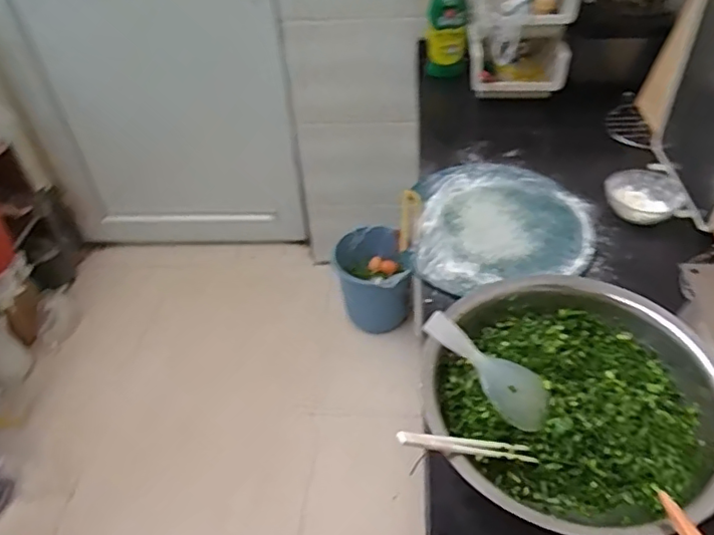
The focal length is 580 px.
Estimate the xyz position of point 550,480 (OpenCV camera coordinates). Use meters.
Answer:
(0.226, 0.248, 0.679)

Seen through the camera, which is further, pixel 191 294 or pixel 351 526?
pixel 191 294

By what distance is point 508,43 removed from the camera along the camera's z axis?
3.823ft

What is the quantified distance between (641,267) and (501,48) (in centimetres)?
54.2

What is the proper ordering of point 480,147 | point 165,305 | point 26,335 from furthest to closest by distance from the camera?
point 165,305, point 26,335, point 480,147

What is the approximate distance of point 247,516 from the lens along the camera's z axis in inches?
61.02

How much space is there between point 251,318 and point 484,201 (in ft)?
3.849

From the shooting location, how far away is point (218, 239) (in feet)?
7.185

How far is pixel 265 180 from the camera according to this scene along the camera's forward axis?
2.109 meters

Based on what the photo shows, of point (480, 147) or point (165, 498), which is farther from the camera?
point (165, 498)

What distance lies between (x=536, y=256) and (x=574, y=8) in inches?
22.81

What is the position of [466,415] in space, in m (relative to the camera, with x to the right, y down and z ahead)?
(0.131, 0.177, 0.697)

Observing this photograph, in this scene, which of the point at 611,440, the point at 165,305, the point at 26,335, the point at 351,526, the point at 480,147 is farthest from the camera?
the point at 165,305

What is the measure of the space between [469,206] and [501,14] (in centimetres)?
45.4

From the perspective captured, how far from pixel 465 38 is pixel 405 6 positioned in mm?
188

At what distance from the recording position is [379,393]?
1.707 m

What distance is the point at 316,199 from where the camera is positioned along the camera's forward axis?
1.954m

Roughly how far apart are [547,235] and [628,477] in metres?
0.440

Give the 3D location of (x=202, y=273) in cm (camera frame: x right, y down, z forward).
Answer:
(-56.7, 2.1, 213.1)

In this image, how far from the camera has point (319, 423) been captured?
170.2 cm

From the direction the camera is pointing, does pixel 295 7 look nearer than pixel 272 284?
Yes

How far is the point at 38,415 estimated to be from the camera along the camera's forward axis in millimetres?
1669

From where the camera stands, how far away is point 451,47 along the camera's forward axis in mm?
1395
